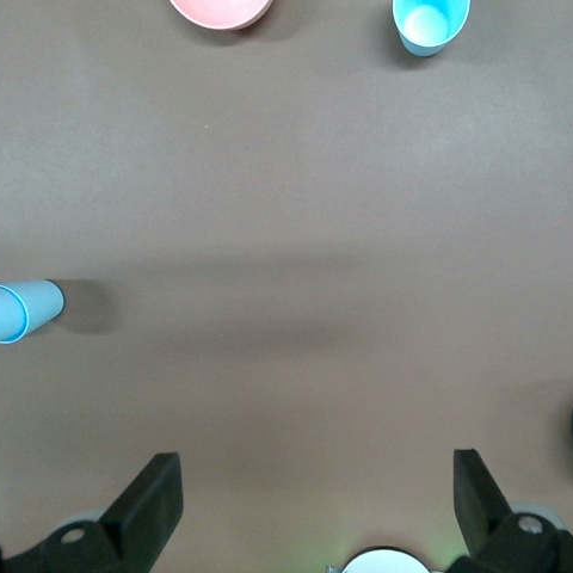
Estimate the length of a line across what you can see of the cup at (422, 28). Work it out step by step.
True span ≈ 6.9 cm
Edge pixels: (398, 28), (460, 28)
Apparent span = 460 − 398 = 62 px
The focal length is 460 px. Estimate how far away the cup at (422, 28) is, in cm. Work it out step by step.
Depth = focal length × true span ÷ apparent span = 460 × 6.9 ÷ 62 = 51.2 cm
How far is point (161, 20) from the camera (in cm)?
56.0
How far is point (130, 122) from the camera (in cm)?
58.9
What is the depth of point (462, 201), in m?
0.581
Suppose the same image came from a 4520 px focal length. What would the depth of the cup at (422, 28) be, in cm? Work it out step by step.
Depth = focal length × true span ÷ apparent span = 4520 × 6.9 ÷ 62 = 503.0 cm
